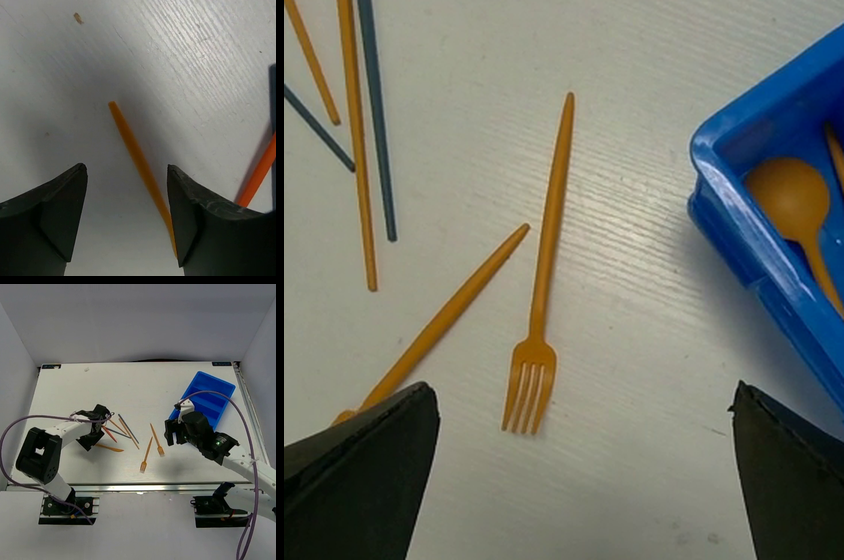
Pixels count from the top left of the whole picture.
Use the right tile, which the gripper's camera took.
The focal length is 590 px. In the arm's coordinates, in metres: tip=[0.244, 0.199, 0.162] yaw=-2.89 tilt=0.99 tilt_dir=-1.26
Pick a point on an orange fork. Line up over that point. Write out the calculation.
Orange fork: at (538, 302)
Where the gripper would land: (622, 395)
Gap right in the picture ~ -0.043 m
Gap up in the picture ~ 0.046 m
Picture right, in the arm's axes = (cos(yaw), sin(yaw)) = (cos(-2.89), sin(-2.89)) = (-0.969, -0.249)
Picture up, in the arm's axes = (-sin(yaw), cos(yaw)) = (0.249, -0.969)
Move = gap right * picture right + gap up * picture up = -0.043 * (-0.969, -0.249) + 0.046 * (0.249, -0.969) = (0.053, -0.034) m
Goal = tip + move = (0.244, 0.199) + (0.053, -0.034) = (0.297, 0.165) m
Distance to move = sqrt(0.053**2 + (-0.034)**2) = 0.063 m
Lined up to begin with (within 0.02 m)? 0.063 >= 0.02, so no
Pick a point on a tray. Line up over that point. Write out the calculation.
Tray: at (774, 258)
Where the gripper would land: (622, 395)
Gap right in the picture ~ 0.060 m
Gap up in the picture ~ 0.051 m
Picture right, in the arm's axes = (cos(yaw), sin(yaw)) = (cos(-2.89), sin(-2.89)) = (-0.969, -0.249)
Picture up, in the arm's axes = (-sin(yaw), cos(yaw)) = (0.249, -0.969)
Move = gap right * picture right + gap up * picture up = 0.060 * (-0.969, -0.249) + 0.051 * (0.249, -0.969) = (-0.045, -0.064) m
Goal = tip + move = (0.244, 0.199) + (-0.045, -0.064) = (0.199, 0.135) m
Distance to move = sqrt((-0.045)**2 + (-0.064)**2) = 0.078 m
Lined up to begin with (within 0.02 m)? 0.078 >= 0.02, so no
